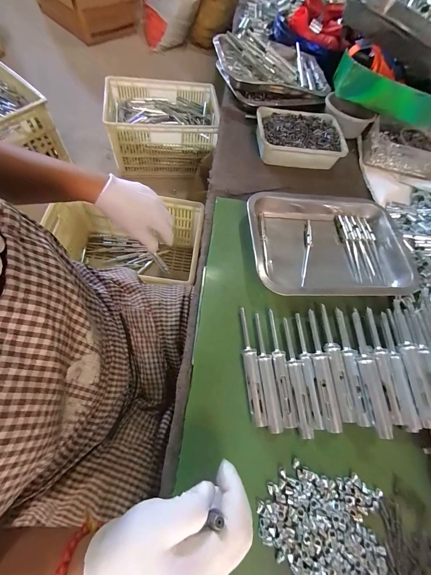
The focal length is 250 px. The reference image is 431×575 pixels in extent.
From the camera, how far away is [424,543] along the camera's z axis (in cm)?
26.8

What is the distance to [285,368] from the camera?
320 millimetres

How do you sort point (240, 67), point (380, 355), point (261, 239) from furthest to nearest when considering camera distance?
1. point (240, 67)
2. point (261, 239)
3. point (380, 355)

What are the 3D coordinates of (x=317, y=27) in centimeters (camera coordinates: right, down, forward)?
(26.0, -66.2, 63.3)

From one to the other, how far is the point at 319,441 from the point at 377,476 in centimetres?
7.2

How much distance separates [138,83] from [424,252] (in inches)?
48.22

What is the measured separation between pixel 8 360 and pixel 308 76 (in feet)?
2.654

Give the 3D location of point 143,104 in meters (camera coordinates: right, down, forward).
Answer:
(-0.317, -0.800, 1.087)

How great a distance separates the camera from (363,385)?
30.6 centimetres

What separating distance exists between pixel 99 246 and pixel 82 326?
2.655 ft

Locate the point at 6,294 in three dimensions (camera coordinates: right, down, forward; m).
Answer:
(-0.161, 0.005, 0.191)

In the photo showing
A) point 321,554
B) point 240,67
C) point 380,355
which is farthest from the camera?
point 240,67

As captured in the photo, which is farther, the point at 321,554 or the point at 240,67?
the point at 240,67

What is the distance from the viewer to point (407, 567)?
25.7cm

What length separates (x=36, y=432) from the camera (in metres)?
0.197

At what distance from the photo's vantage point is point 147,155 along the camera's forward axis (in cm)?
107.0

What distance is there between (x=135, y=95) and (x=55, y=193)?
1.004 metres

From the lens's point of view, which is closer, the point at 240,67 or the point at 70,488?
the point at 70,488

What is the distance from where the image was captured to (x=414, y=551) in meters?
0.264

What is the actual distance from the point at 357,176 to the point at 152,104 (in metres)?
0.989

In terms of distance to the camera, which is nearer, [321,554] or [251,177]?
[321,554]

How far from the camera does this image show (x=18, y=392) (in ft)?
0.619

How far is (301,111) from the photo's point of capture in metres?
0.520
